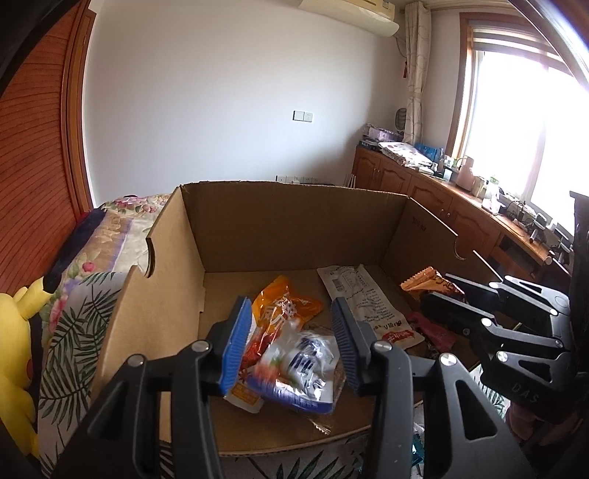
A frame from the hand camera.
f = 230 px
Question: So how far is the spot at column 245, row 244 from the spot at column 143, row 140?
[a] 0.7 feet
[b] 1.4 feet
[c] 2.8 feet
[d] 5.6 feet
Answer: d

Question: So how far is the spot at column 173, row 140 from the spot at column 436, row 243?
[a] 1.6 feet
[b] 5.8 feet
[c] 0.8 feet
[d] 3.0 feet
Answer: b

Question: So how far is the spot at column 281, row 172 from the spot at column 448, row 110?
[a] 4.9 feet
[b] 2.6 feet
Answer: a

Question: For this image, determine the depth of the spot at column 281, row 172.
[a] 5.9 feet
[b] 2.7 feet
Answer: a

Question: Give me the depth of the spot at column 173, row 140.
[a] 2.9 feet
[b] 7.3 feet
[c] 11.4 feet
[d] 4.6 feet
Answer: d

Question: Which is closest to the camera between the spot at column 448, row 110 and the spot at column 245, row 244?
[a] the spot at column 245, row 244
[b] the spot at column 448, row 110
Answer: a

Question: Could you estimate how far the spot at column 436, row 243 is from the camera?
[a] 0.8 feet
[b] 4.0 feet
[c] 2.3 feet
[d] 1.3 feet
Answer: a

